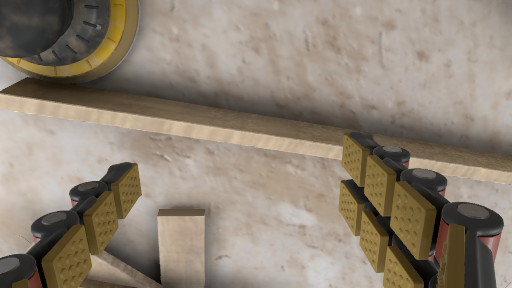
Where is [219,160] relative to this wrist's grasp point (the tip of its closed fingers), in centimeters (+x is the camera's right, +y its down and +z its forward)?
(-3.4, -0.2, 21.5)

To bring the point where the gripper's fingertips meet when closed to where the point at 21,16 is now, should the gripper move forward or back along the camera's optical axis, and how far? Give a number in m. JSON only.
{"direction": "forward", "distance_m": 0.063}

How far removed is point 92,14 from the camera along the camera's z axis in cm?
28.1

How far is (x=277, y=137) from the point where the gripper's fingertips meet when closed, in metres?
0.16

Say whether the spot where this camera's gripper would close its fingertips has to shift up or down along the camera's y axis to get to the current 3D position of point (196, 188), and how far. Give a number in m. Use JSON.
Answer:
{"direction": "down", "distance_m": 0.031}

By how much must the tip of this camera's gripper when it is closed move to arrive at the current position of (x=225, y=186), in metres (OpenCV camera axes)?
(-0.028, 0.029, 0.228)

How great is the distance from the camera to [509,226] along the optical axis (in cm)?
45.8

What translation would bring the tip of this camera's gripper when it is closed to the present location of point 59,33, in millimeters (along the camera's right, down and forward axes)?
(-135, -100, 79)

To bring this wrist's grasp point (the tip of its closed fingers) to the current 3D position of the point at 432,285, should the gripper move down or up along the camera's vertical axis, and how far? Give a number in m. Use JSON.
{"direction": "down", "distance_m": 0.023}

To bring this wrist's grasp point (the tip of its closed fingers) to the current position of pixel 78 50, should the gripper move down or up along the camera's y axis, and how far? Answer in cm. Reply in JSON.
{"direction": "up", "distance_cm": 10.0}

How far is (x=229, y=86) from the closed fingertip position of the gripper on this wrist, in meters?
0.20

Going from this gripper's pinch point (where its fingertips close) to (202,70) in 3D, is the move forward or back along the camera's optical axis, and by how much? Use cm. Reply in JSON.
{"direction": "forward", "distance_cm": 17.6}

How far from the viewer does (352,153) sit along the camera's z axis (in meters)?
0.16

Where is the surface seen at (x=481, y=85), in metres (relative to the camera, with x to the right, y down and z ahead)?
(0.250, -0.065, 0.378)

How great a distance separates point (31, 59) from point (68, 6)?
65mm

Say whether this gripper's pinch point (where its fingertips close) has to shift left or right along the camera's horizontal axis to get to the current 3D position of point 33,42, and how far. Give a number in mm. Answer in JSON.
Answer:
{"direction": "left", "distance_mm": 149}

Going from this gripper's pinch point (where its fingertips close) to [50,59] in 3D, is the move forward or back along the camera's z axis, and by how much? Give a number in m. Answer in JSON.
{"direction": "forward", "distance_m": 0.125}

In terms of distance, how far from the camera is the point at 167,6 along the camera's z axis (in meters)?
0.32

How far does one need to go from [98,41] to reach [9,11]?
0.07 metres
